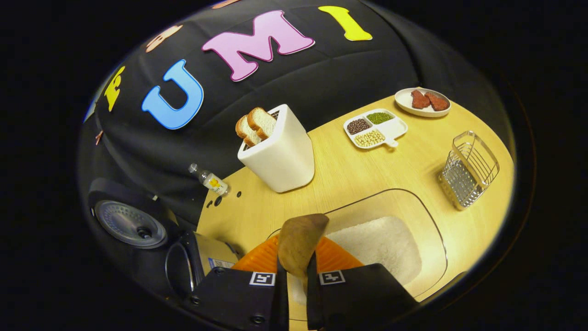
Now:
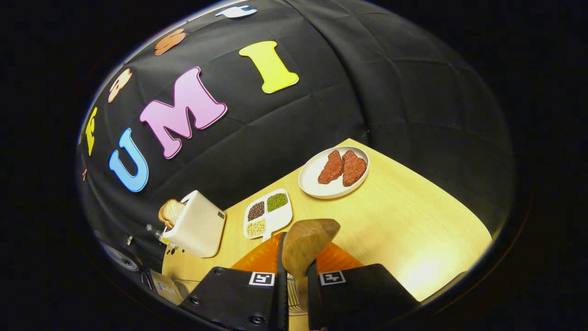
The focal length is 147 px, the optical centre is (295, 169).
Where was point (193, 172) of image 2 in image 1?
[265, 96]
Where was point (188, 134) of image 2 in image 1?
[269, 57]
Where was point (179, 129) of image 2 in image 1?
[257, 53]
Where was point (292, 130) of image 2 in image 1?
[369, 72]
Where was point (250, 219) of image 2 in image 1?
[353, 132]
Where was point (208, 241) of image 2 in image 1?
[306, 159]
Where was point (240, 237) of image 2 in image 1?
[347, 152]
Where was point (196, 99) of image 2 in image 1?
[281, 32]
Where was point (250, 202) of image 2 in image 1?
[343, 121]
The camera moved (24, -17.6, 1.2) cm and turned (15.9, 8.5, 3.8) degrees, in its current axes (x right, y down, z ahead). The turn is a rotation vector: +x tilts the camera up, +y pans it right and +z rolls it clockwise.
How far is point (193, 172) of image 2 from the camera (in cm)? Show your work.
Match in image 1: (265, 96)
Lens distortion: too large to triangulate
Depth ≈ 51.9 cm
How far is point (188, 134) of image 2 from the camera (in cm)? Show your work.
Match in image 1: (269, 57)
Lens distortion: too large to triangulate
Depth ≈ 45.8 cm
